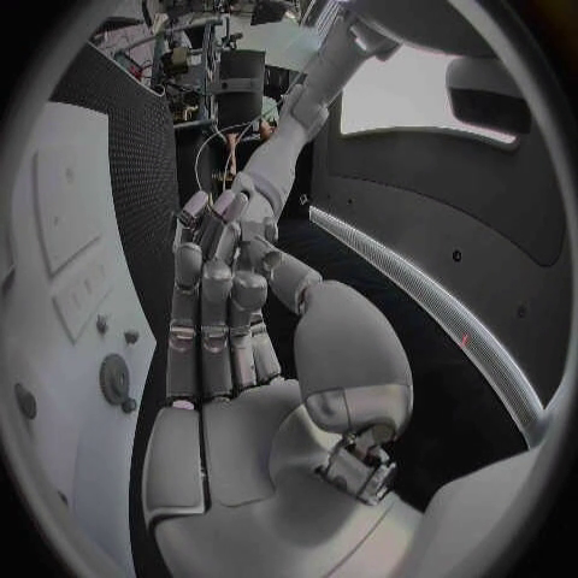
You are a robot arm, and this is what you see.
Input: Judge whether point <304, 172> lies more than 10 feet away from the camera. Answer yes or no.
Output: No
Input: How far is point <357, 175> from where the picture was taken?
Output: Around 4.5 feet.
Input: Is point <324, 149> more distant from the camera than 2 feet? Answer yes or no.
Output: Yes
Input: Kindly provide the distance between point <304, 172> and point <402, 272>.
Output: approx 5.1 feet
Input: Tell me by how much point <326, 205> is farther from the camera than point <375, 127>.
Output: The gap is 3.1 feet.
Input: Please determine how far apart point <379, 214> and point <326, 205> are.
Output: The distance is about 2.6 feet.
